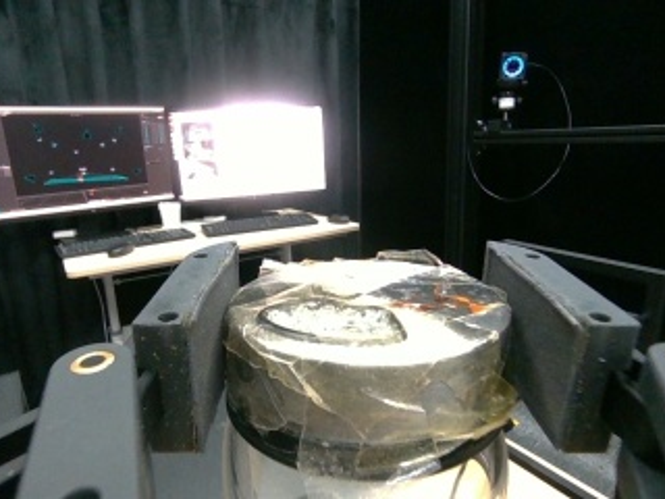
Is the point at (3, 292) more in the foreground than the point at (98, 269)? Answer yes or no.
no
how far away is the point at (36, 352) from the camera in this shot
about 174 cm
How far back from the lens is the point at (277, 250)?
about 177 cm
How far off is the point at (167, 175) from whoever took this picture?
about 180 cm
